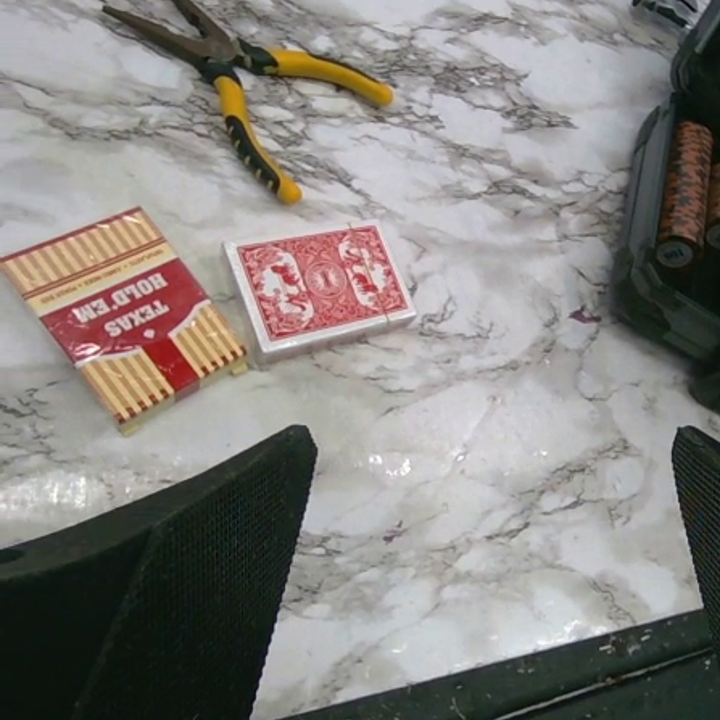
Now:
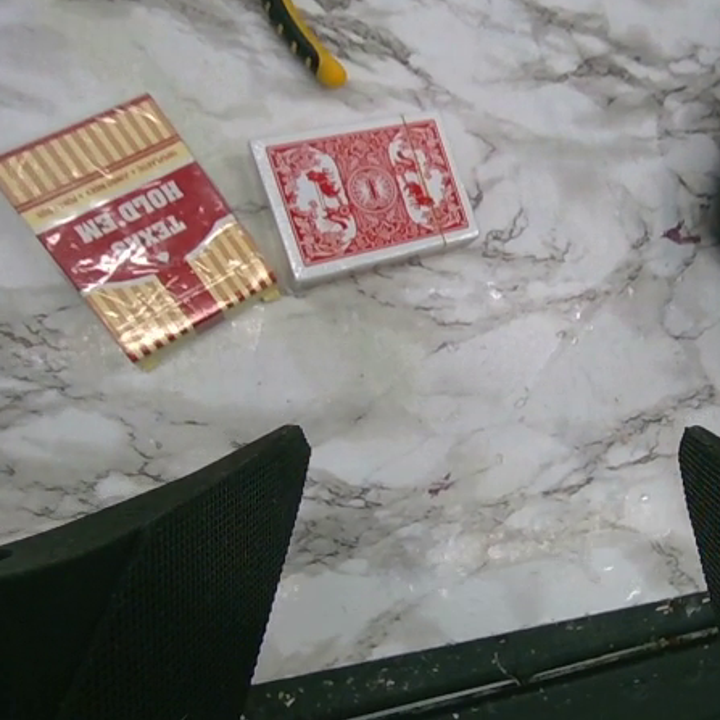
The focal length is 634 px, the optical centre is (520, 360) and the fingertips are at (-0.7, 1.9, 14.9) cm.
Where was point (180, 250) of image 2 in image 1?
[164, 328]
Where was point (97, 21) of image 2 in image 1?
[95, 155]
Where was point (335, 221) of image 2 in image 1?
[296, 304]
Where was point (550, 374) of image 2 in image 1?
[484, 432]
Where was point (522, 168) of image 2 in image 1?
[449, 265]
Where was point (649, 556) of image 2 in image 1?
[587, 593]
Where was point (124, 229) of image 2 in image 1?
[116, 311]
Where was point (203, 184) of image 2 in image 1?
[185, 275]
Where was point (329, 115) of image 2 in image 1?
[287, 224]
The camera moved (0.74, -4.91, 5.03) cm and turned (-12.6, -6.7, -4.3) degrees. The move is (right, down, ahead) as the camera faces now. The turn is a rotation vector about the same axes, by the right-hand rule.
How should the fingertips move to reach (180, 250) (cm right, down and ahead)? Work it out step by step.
Same point in image 1: (164, 328)
Lens distortion: small
With the camera's turn undone = (164, 328) rotated by (12.6, 6.7, 4.3) degrees = (253, 166)
Disparity in y = 166 - 250 = -84 px
Pixels from centre = 166 - 360 = -194 px
Depth = (focal length * move down - pixels from centre * move ahead) / disparity = (634 * (-4.91) - (-194) * 5.03) / (-84) = (-3112.94 - (-975.82)) / (-84) = -2137.12 / (-84) = 25.4 cm
Right of the camera ≈ -13.8 cm
Down from the camera ≈ -4.5 cm
From the fingertips = (right, down, depth) - fingertips = (-13.8, -4.5, 25.4) - (-0.7, 1.9, 14.9) = (-13.1, -6.4, 10.5) cm
Would closing now pinch that exact spot? no
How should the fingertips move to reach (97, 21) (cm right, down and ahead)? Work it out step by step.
Same point in image 1: (95, 155)
Lens distortion: small
With the camera's turn undone = (95, 155) rotated by (12.6, 6.7, 4.3) degrees = (180, -23)
Disparity in x = 180 - 97 = 83 px
Pixels from centre = 180 - 520 = -340 px
Depth = (focal length * move right - pixels from centre * move ahead) / disparity = (634 * 0.74 - (-340) * 5.03) / 83 = (469.16 - (-1710.2)) / 83 = 2179.36 / 83 = 26.3 cm
Right of the camera ≈ -17.8 cm
Down from the camera ≈ -14.3 cm
From the fingertips = (right, down, depth) - fingertips = (-17.8, -14.3, 26.3) - (-0.7, 1.9, 14.9) = (-17.1, -16.2, 11.4) cm
Would closing now pinch that exact spot? no
